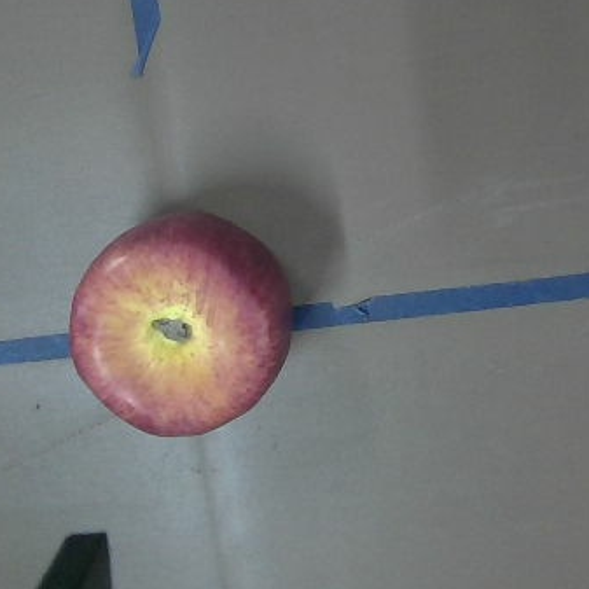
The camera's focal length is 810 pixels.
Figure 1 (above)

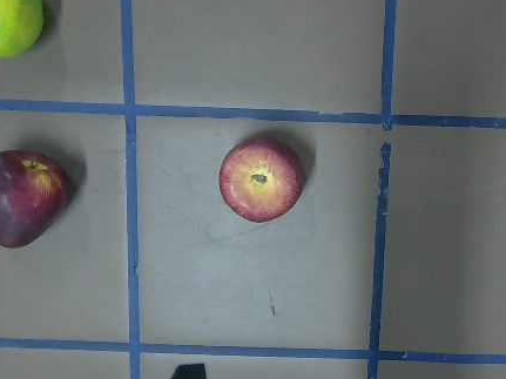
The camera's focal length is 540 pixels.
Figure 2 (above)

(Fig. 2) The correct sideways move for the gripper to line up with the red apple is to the left.
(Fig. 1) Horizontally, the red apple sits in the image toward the left.
